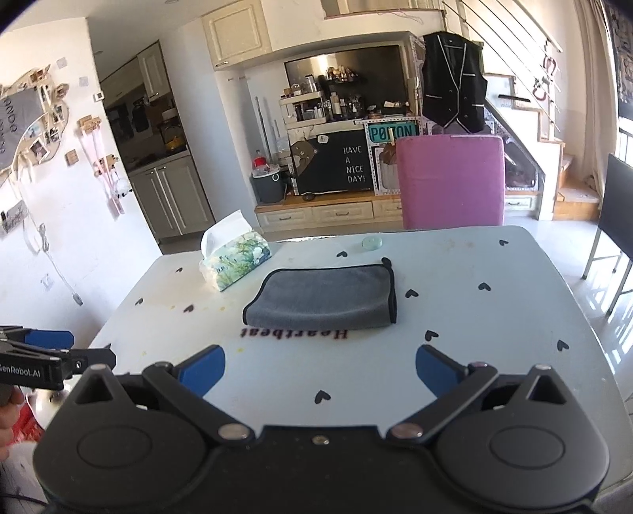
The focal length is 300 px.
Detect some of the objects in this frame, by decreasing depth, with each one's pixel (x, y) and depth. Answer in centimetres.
gray trash bin: [270, 188]; 236.9 cm
black letter board: [342, 163]; 214.6 cm
television: [380, 83]; 200.2 cm
teal license plate: [379, 133]; 188.2 cm
pink chair: [446, 181]; 175.8 cm
black vest: [455, 88]; 150.0 cm
floral tissue box: [234, 260]; 70.4 cm
gray towel: [363, 297]; 57.7 cm

